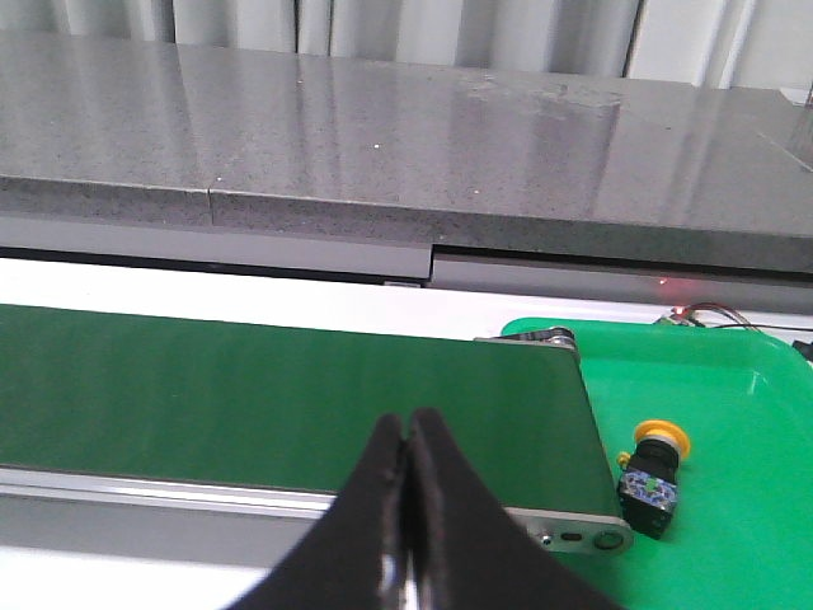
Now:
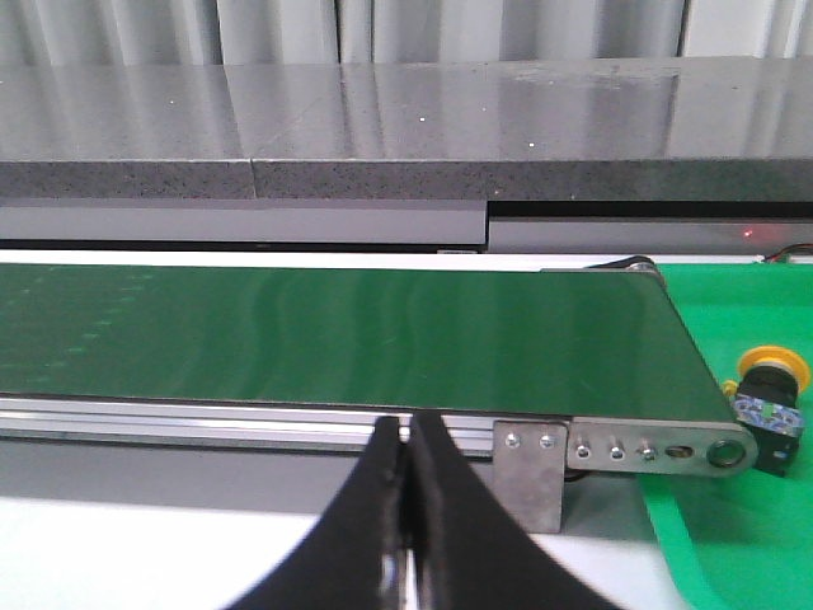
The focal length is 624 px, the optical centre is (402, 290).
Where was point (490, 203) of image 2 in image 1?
[435, 246]
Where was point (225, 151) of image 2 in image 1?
[182, 177]
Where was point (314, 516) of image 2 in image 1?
[261, 570]
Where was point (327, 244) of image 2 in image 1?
[279, 269]
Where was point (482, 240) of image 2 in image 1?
[426, 275]
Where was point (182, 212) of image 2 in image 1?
[136, 232]
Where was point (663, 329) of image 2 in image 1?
[571, 414]
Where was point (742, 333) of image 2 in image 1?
[643, 391]
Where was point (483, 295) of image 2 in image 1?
[421, 366]
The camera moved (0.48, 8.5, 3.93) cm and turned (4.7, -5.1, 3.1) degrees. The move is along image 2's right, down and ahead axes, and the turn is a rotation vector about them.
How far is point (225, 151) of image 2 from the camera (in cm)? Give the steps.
Match in image 1: (182, 177)
Lens distortion: small
Without the rotation = (182, 177) rotated by (-4.7, 5.1, -3.1) degrees = (240, 242)
Disparity in y = 242 - 151 = 91 px
Pixels from centre = 242 - 290 = -48 px
Depth = (focal length · move down - pixels from centre · move ahead) / disparity = (624 · 8.5 - (-48) · 3.93) / 91 = (5304 - (-188.64)) / 91 = 5492.64 / 91 = 60.4 cm
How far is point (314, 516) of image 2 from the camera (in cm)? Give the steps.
Match in image 1: (261, 570)
Lens distortion: small
Without the rotation = (261, 570) rotated by (-4.7, 5.1, -3.1) degrees = (331, 635)
Disparity in y = 635 - 516 = 119 px
Pixels from centre = 635 - 290 = 345 px
Depth = (focal length · move down - pixels from centre · move ahead) / disparity = (624 · 8.5 - 345 · 3.93) / 119 = (5304 - 1355.85) / 119 = 3948.15 / 119 = 33.2 cm
